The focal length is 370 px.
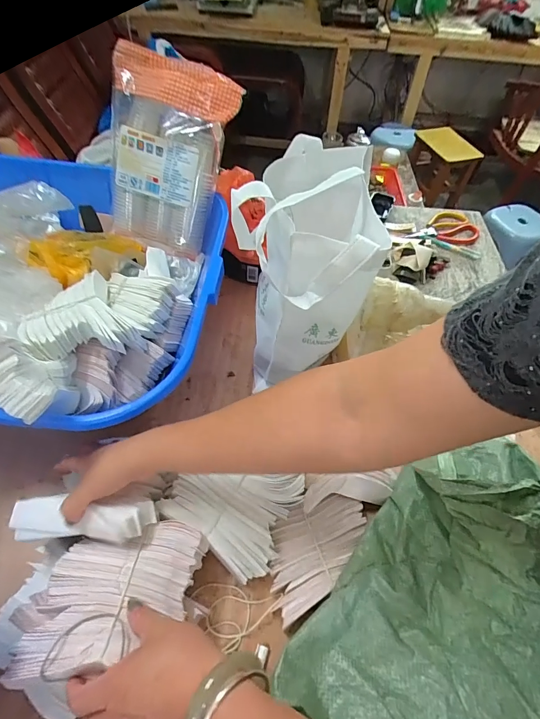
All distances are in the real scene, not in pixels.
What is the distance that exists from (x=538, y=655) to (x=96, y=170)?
919mm

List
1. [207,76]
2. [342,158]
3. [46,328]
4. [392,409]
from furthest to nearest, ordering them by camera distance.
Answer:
[207,76], [342,158], [46,328], [392,409]

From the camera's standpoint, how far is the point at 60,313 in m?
0.470

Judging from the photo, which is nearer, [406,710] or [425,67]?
[406,710]

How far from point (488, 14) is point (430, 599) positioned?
2654 millimetres

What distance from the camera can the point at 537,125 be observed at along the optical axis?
195.5 cm

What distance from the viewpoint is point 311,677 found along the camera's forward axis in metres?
0.409

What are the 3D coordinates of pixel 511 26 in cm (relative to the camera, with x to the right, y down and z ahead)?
(125.9, -173.8, 192.4)

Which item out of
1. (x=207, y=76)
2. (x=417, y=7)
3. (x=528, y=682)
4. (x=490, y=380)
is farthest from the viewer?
(x=417, y=7)

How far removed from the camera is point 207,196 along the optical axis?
2.151ft

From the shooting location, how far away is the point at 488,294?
0.226m

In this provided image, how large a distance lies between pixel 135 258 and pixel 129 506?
0.414 metres

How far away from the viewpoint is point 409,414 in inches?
10.40

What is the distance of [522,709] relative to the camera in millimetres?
325

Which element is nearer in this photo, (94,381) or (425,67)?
(94,381)

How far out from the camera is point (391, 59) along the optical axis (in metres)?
2.252

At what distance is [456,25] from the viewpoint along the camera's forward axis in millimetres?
1853

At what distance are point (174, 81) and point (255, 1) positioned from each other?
1685 millimetres

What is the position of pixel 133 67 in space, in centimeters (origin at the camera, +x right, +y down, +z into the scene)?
(-21.8, -46.9, 59.2)

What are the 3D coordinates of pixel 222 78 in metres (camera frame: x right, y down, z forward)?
(-0.075, -0.438, 0.575)

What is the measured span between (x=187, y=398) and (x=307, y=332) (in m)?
0.242

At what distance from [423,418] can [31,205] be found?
2.094 feet

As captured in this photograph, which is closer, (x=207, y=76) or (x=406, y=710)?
(x=406, y=710)
